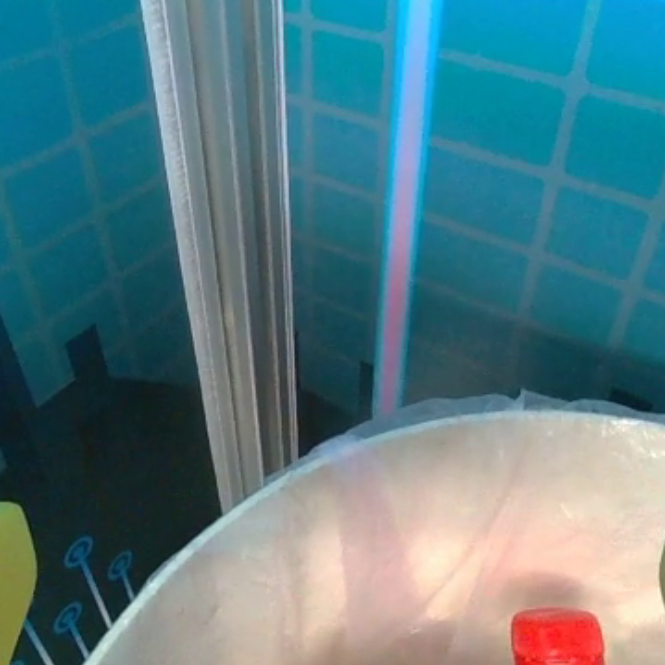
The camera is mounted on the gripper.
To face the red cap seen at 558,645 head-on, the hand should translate 3 inches to the right and 6 inches down.
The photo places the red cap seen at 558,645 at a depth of 9 inches.
